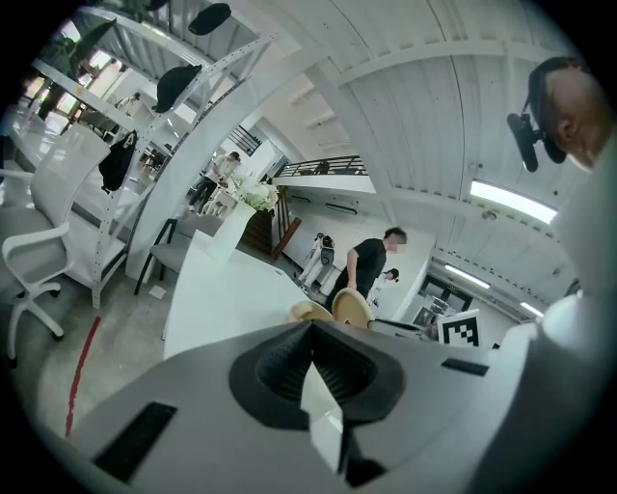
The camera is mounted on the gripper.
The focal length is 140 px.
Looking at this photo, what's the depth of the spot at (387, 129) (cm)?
roughly 146.9 centimeters
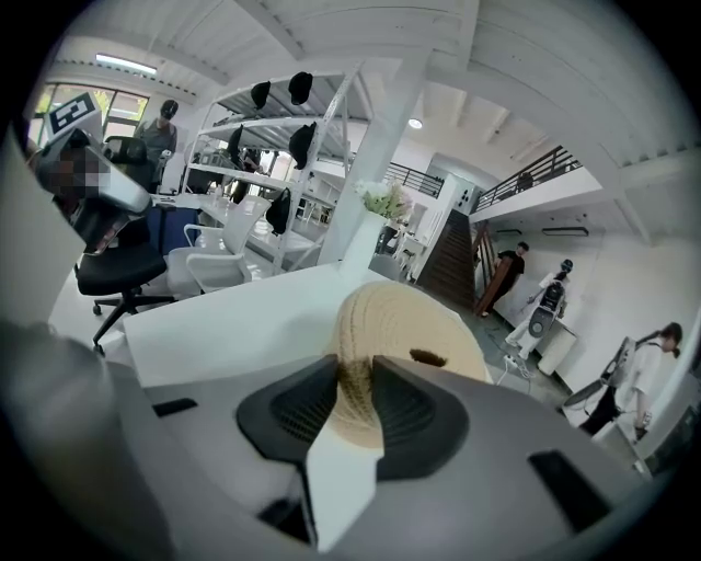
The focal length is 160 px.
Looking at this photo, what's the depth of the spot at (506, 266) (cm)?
roughly 234.7 centimeters
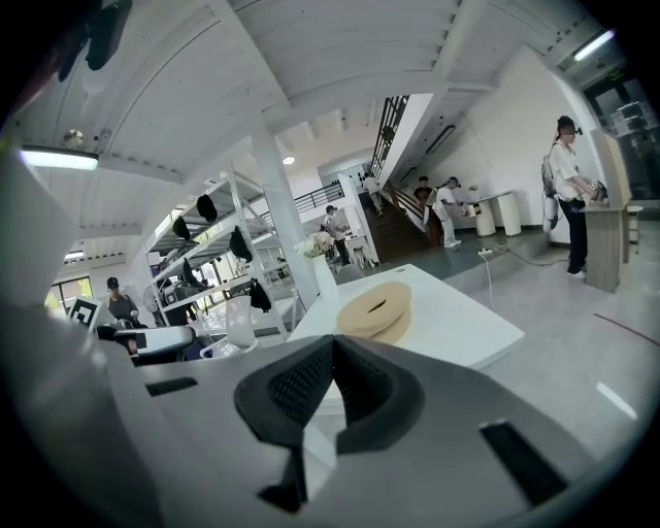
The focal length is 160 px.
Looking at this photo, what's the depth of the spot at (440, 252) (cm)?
roughly 266.4 centimeters
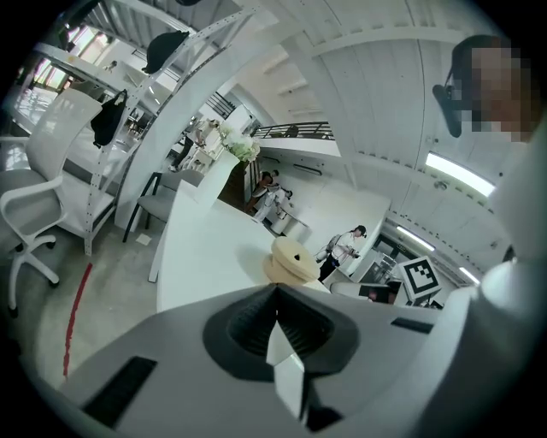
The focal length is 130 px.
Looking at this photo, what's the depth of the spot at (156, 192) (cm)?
roughly 89.2 centimeters
